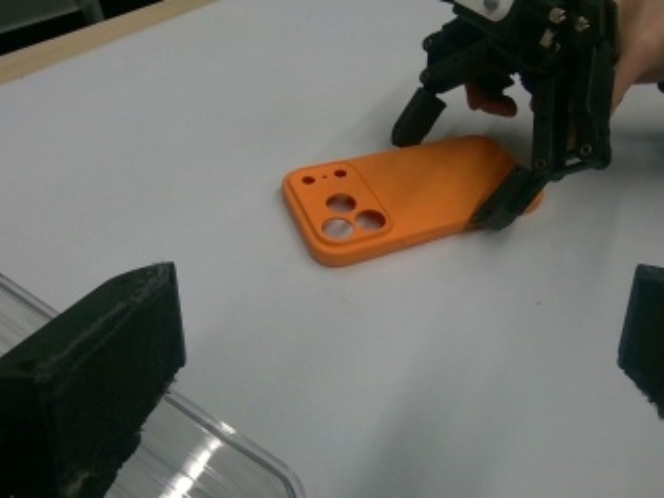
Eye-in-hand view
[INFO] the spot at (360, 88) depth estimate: 0.374 metres
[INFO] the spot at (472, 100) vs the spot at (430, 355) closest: The spot at (430, 355)
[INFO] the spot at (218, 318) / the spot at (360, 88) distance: 0.242 metres
